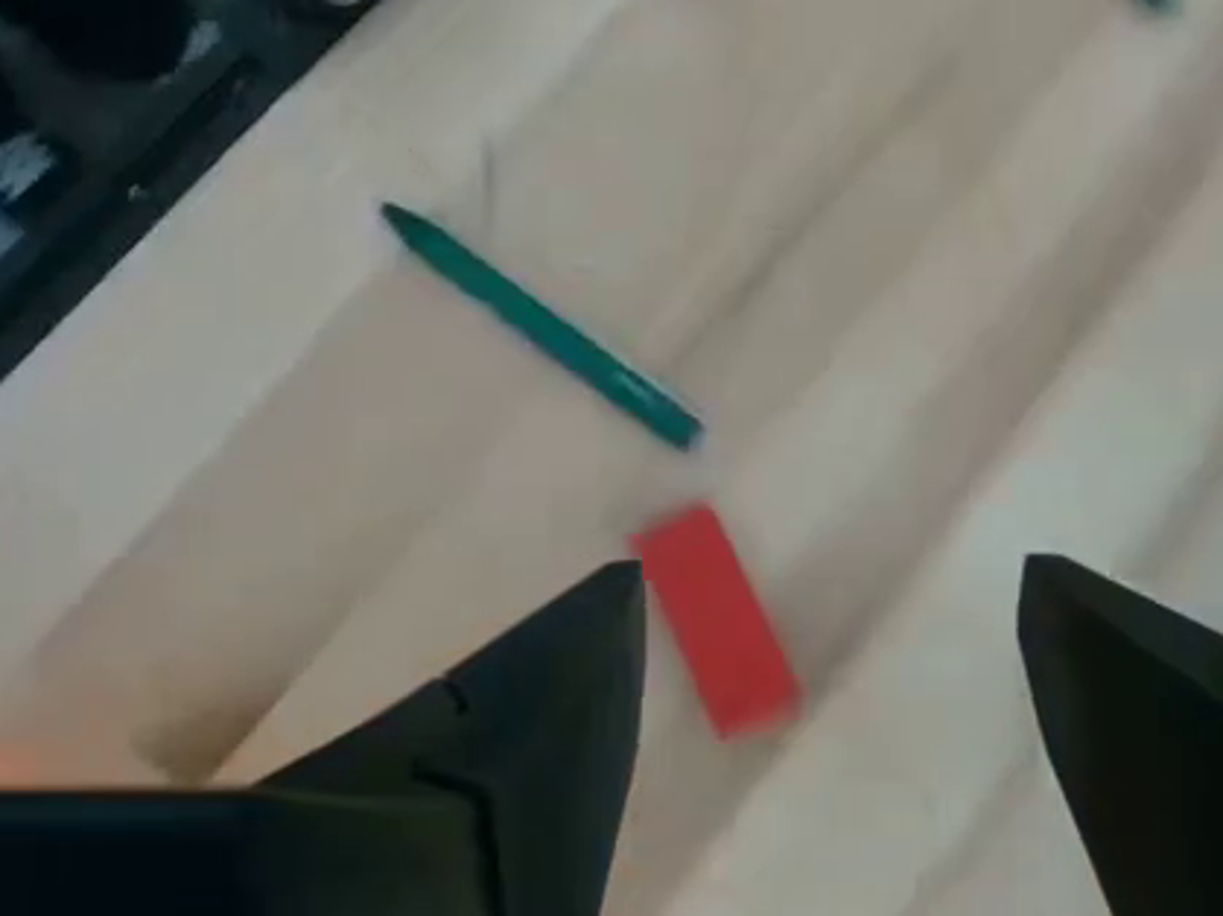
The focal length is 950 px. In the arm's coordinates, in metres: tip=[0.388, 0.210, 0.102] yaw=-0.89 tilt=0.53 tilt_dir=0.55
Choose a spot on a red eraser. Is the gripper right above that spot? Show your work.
Red eraser: at (713, 619)
Going straight down, the gripper lands at: (756, 596)
Error right in the picture ~ -0.009 m
Error up in the picture ~ -0.005 m
Picture right, in the arm's axes = (cos(yaw), sin(yaw)) = (cos(-0.89), sin(-0.89)) = (0.629, -0.777)
Picture up, in the arm's axes = (-sin(yaw), cos(yaw)) = (0.777, 0.629)
Move = error right * picture right + error up * picture up = -0.009 * (0.629, -0.777) + (-0.005) * (0.777, 0.629) = (-0.010, 0.004) m
Goal = tip + move = (0.388, 0.210) + (-0.010, 0.004) = (0.378, 0.214) m
Distance to move = sqrt((-0.010)**2 + 0.004**2) = 0.011 m
Lined up (within 0.02 m)? 0.011 < 0.02, so yes
